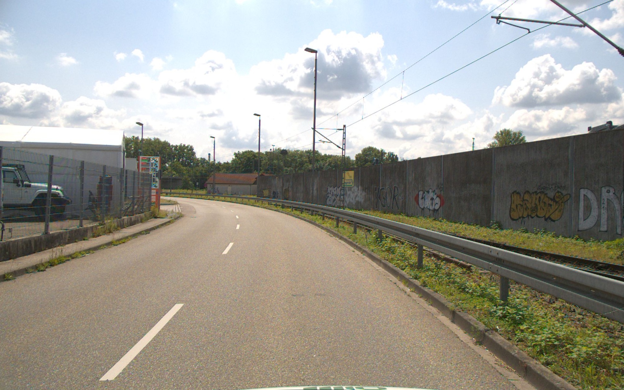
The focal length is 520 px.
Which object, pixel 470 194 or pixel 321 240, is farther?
pixel 470 194

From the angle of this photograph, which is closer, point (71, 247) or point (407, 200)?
point (71, 247)

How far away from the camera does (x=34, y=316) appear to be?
6327 mm

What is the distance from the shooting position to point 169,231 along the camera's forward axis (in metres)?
19.7

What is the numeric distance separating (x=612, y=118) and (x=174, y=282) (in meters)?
17.8

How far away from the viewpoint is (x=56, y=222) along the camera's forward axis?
13.7 meters

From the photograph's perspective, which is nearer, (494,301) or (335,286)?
(494,301)

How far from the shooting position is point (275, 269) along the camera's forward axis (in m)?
9.99

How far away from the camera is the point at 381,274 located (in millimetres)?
9410

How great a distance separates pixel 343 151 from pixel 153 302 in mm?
42153

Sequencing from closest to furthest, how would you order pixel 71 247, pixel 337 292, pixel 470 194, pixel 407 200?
pixel 337 292, pixel 71 247, pixel 470 194, pixel 407 200

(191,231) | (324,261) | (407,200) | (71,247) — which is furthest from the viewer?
(407,200)

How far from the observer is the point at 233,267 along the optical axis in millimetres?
10361

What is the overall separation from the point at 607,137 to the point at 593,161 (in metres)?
1.10

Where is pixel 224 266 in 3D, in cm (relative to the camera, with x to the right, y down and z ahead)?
(-185, 141, 1043)

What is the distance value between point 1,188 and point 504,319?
32.7 ft

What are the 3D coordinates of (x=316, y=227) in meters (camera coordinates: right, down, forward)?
(-0.04, 1.35, 21.27)

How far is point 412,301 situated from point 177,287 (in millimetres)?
3635

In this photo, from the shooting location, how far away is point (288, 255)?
479 inches

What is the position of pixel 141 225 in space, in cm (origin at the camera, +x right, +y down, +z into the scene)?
(-700, 128, 2095)

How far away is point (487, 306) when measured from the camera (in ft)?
20.4

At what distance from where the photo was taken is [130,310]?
21.6 ft

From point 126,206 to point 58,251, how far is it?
33.2 ft
